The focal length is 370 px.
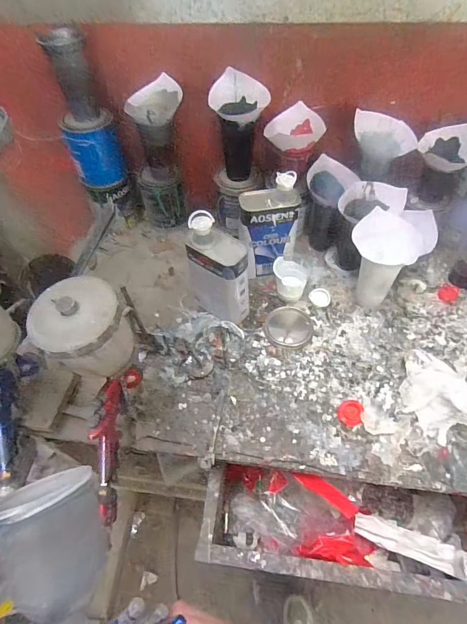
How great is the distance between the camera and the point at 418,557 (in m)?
0.633

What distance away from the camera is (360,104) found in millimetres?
733

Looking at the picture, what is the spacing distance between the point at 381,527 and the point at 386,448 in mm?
191

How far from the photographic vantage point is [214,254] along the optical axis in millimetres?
630

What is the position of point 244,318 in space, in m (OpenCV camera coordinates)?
(0.022, 0.014, 0.754)

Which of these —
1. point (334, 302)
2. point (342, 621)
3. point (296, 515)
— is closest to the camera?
point (296, 515)

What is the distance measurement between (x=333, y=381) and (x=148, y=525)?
1.000 metres

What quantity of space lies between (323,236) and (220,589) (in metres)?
1.164

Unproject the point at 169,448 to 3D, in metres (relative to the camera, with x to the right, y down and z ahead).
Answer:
(-0.108, 0.232, 0.624)

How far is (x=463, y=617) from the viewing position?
106.2 cm

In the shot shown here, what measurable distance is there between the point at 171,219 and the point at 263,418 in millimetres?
523

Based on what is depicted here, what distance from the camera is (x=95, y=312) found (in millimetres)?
413

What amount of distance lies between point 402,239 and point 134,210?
2.035 ft

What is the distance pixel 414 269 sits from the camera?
2.656 feet

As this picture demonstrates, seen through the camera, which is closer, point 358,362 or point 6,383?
point 6,383

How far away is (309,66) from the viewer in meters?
0.696

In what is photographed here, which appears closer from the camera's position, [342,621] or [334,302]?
[334,302]

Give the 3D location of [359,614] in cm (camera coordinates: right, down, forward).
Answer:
(38.1, 91.6, 111.2)

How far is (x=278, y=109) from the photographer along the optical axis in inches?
29.82

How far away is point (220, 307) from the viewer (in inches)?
28.98

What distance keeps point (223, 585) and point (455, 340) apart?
1081mm

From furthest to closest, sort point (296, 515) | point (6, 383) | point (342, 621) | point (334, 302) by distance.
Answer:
point (342, 621) > point (334, 302) > point (296, 515) > point (6, 383)

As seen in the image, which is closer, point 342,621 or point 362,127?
point 362,127
